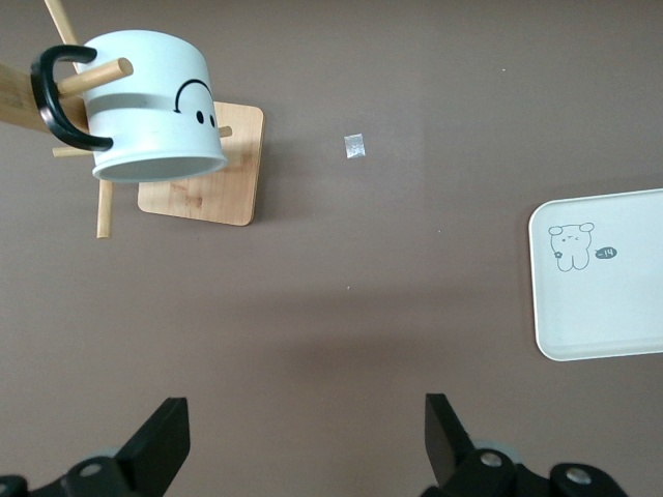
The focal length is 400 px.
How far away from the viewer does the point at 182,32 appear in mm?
537

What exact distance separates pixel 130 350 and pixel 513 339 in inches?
21.61

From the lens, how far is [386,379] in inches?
22.37

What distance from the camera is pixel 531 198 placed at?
53.3cm

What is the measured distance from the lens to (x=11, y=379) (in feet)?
1.97

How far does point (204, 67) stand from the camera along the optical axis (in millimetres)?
303

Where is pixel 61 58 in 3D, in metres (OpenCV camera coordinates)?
(-0.166, -0.119, 0.242)

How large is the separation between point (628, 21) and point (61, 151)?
2.225 feet

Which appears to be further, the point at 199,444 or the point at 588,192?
the point at 199,444

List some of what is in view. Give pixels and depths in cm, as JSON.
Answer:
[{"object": "small pale scrap", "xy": [355, 147], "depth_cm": 53.9}]

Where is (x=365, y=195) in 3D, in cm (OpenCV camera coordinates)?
(4.1, -7.9, 54.5)

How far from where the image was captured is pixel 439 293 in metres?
0.55

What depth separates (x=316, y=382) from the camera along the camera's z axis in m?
0.57

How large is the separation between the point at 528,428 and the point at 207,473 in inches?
18.66

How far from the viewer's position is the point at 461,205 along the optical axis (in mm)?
539

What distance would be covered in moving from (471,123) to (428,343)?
0.30m

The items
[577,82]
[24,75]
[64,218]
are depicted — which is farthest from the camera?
[64,218]
